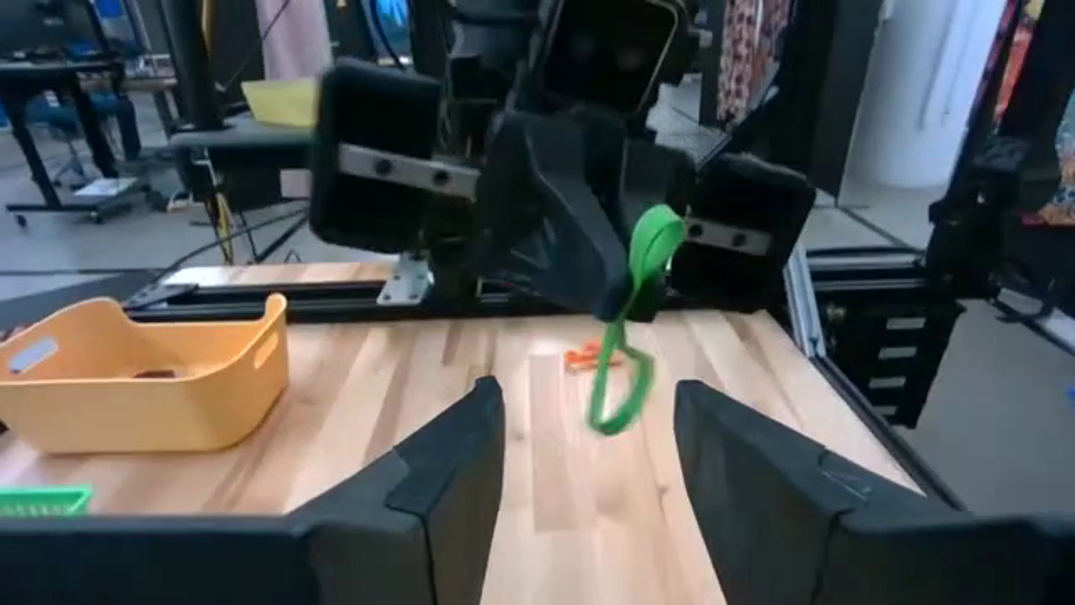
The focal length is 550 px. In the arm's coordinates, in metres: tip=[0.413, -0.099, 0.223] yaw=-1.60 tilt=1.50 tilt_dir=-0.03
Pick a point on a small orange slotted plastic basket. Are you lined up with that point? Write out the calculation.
Small orange slotted plastic basket: at (118, 385)
Where the gripper would land, going straight down: below the picture
Offset right in the picture ~ -0.309 m
Offset up in the picture ~ 0.231 m
Picture right, in the arm's axes = (cos(yaw), sin(yaw)) = (cos(-1.60), sin(-1.60)) = (-0.029, -1.000)
Picture up, in the arm's axes = (-sin(yaw), cos(yaw)) = (1.000, -0.029)
Move = offset right * picture right + offset up * picture up = -0.309 * (-0.029, -1.000) + 0.231 * (1.000, -0.029) = (0.240, 0.302) m
New position = tip + move = (0.413, -0.099) + (0.240, 0.302) = (0.653, 0.203) m
Length of the move = sqrt(0.240**2 + 0.302**2) = 0.386 m
Lined up (within 0.02 m)? 0.386 >= 0.02, so no
